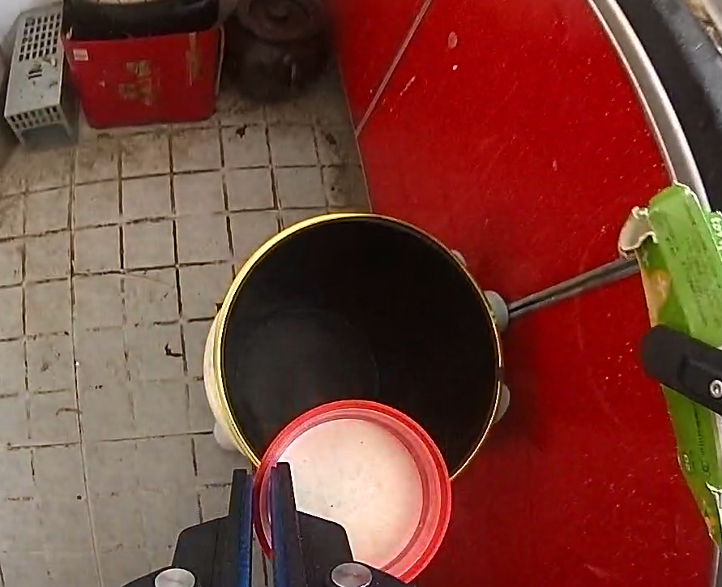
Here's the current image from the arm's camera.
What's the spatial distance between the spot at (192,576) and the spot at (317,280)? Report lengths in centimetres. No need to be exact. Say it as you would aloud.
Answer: forty-four centimetres
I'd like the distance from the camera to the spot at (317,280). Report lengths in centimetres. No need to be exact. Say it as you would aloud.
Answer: fifty centimetres
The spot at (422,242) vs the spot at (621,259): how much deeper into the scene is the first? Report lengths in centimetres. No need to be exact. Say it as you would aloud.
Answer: eight centimetres
